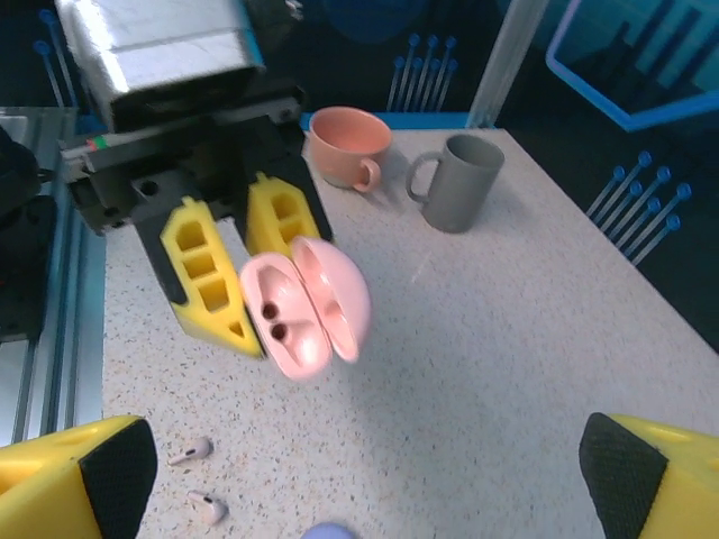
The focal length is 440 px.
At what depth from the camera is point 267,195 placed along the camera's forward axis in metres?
0.17

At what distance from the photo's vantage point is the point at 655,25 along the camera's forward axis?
59.3 cm

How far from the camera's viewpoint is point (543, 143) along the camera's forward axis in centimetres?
79.5

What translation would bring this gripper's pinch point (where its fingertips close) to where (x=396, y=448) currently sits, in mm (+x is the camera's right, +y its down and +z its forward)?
(30, 125, 308)

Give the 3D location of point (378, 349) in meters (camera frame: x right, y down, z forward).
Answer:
(0.018, 0.081, 0.469)

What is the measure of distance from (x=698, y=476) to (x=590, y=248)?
26.51 inches

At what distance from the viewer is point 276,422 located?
39.6 cm

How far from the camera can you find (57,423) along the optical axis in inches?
14.37

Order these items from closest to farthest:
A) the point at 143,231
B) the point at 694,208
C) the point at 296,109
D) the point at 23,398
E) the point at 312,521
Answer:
1. the point at 143,231
2. the point at 296,109
3. the point at 312,521
4. the point at 23,398
5. the point at 694,208

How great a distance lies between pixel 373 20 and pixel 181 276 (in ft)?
2.29

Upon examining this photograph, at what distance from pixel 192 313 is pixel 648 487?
139 mm

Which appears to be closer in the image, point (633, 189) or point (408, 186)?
point (408, 186)

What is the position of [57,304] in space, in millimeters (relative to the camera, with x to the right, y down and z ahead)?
(-304, 31, 436)

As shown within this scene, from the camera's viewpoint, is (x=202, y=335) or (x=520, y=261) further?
(x=520, y=261)

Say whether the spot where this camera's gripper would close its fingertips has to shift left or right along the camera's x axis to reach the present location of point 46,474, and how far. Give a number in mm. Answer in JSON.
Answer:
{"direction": "left", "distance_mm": 49}

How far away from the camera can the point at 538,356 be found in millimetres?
504

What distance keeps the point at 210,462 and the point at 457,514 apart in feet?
0.70

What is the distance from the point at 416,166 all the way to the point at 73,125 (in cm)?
49.6

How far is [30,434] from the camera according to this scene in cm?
35.4

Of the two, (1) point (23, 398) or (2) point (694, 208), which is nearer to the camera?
(1) point (23, 398)

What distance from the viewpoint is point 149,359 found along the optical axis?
0.41 meters

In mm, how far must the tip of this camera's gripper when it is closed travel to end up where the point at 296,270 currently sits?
83

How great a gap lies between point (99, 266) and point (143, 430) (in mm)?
458

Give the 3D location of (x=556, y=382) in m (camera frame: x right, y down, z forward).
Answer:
(0.217, 0.120, 0.485)

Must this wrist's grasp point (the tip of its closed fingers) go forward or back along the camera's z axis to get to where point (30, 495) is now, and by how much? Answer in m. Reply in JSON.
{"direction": "back", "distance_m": 0.032}

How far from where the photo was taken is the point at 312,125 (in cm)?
60.9

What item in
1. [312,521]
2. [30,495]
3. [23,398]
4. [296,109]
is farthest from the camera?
[23,398]
